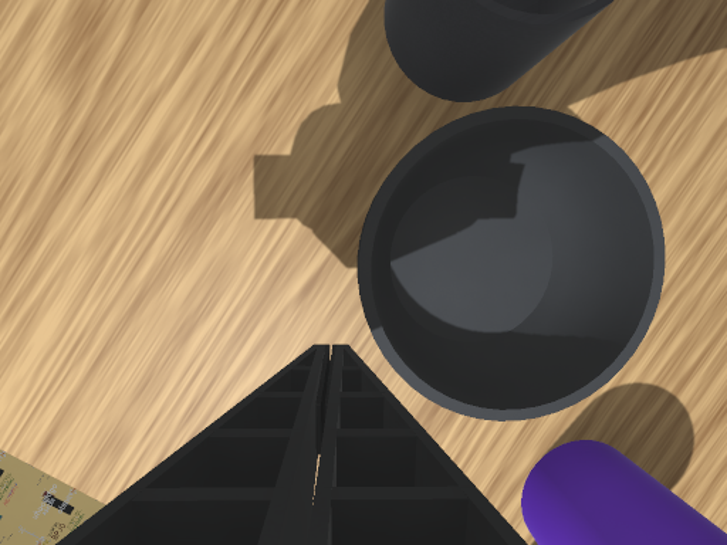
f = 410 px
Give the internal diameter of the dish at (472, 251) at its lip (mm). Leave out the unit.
114
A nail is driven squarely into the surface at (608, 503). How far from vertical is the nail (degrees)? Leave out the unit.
90
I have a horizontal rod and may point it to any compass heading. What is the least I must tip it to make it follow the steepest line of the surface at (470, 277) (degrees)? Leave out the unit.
0
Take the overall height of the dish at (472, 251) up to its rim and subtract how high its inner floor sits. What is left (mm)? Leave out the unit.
50
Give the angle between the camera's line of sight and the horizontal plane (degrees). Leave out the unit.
83
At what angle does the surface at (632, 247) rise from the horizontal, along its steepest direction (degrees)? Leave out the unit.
87
